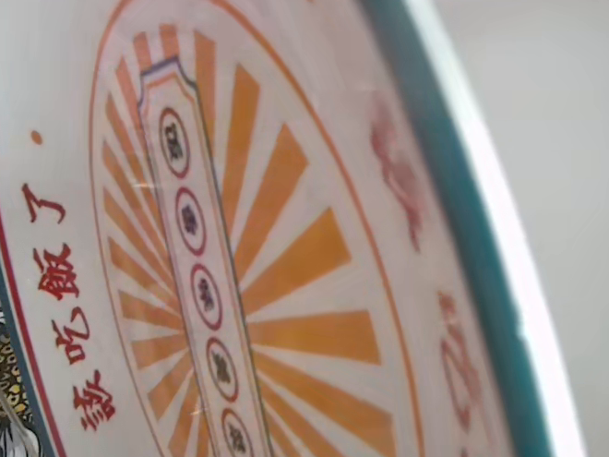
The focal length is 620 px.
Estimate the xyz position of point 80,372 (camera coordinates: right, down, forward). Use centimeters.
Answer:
(-6.0, 3.7, 19.2)

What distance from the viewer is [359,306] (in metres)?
0.09

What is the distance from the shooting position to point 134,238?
0.502ft

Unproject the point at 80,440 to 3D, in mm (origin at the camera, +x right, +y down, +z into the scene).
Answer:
(-61, 56, 196)

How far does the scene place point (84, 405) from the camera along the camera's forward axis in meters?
0.19

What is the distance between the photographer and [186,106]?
0.12 meters

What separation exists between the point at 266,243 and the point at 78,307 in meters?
0.10

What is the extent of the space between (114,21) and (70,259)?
0.08 metres

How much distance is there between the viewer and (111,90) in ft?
0.45

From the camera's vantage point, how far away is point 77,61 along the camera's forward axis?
0.14 metres

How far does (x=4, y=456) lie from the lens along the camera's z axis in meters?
0.47

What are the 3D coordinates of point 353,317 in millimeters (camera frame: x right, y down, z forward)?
(8, 12, 93)

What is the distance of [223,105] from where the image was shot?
0.11 metres

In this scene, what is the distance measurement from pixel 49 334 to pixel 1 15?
0.273 feet

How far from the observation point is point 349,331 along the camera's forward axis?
0.310 ft
